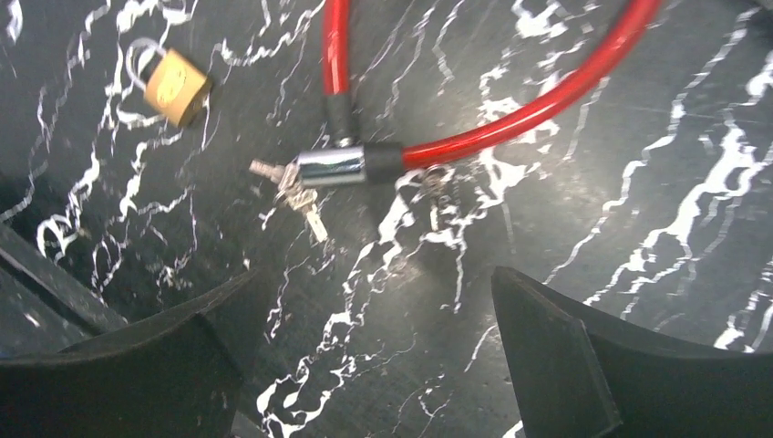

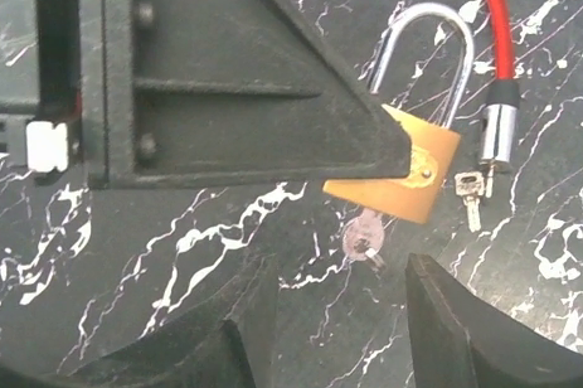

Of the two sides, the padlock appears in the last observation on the right.
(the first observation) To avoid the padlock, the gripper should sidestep right.
